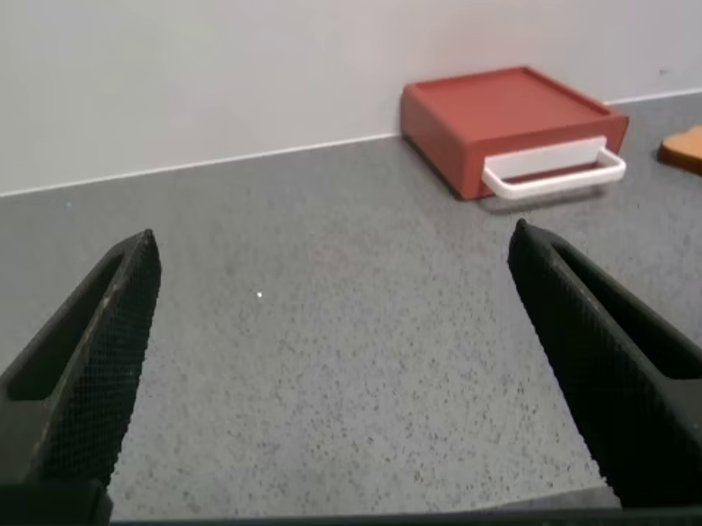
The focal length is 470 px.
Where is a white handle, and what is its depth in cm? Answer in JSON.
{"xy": [511, 165], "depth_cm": 54.5}
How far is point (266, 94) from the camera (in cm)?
68.7
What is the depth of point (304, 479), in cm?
32.5
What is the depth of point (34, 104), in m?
0.658
